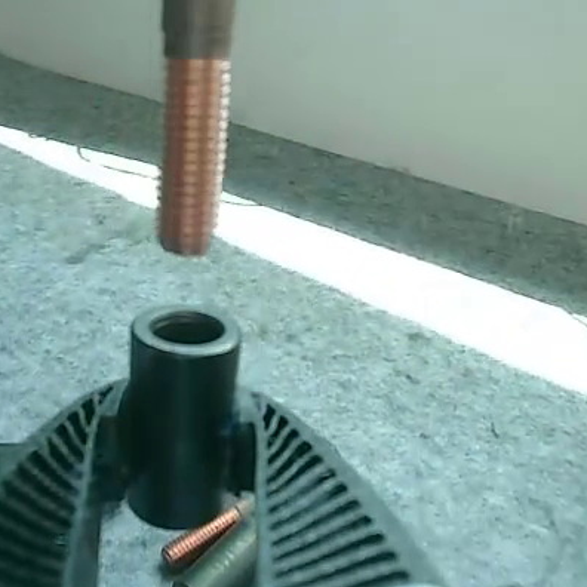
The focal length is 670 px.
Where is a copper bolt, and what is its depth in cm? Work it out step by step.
Position in the image: (196, 80)
Edges: (187, 255), (199, 60)
Size in the image = sqrt((199 - 187)^2 + (255 - 60)^2) = 195 px
Real size: about 2.9 cm
Distance = focal length * real size / size in the image = 670 * 2.9 / 195 = 10.0 cm
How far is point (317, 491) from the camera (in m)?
0.10
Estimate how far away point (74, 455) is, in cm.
10.4
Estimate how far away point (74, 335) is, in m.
0.33
